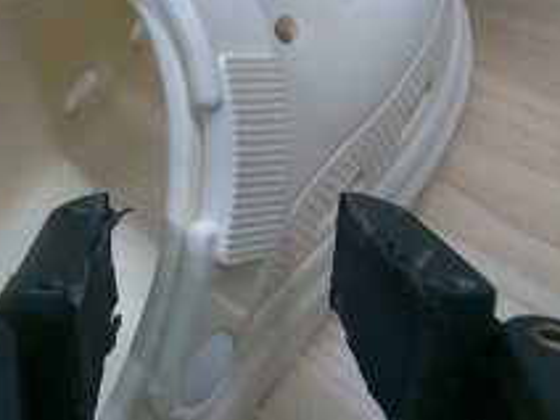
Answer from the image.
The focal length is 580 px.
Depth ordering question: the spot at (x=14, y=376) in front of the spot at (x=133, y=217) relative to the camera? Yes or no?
Yes
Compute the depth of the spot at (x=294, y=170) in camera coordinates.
The depth is 4.6 inches.
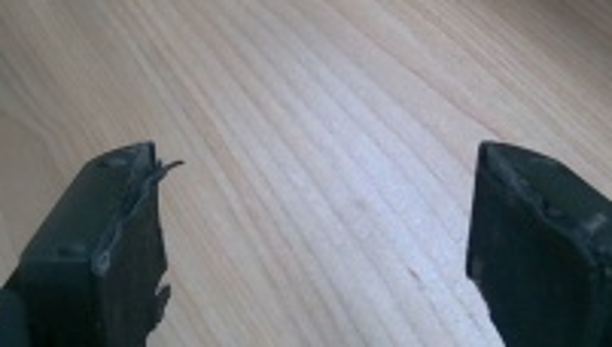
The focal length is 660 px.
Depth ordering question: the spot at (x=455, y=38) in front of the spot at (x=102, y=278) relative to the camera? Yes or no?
No
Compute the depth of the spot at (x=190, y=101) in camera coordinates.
The depth is 8.5 inches.
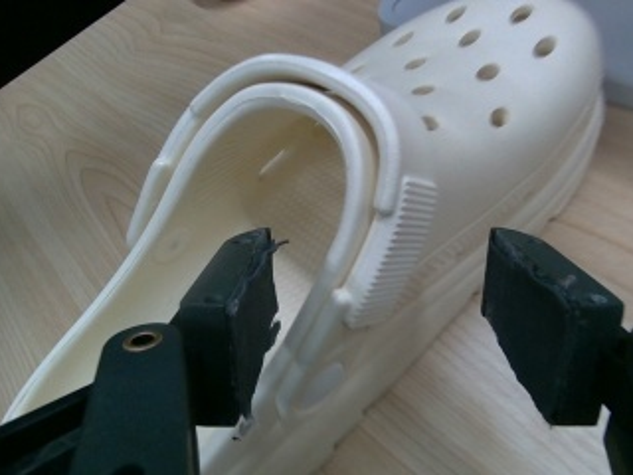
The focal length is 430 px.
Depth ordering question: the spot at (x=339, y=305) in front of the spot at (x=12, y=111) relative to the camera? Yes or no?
Yes
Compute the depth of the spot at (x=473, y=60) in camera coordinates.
The depth is 5.6 inches.
